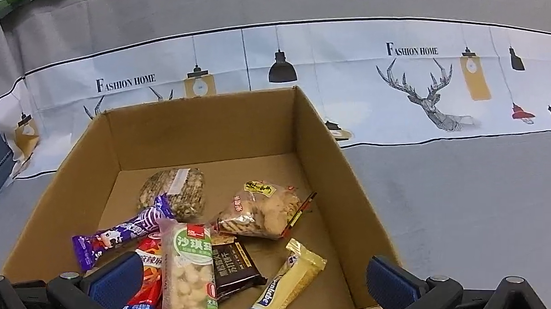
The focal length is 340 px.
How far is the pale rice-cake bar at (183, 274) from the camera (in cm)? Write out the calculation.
Actual size ≈ 4.3 cm
Edges: (163, 274), (214, 274)
Apparent size = 214 − 163 = 51 px
Depth = focal length × actual size ÷ apparent size = 340 × 4.3 ÷ 51 = 28.7 cm
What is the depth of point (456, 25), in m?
0.652
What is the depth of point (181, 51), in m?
0.648
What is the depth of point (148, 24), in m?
0.626
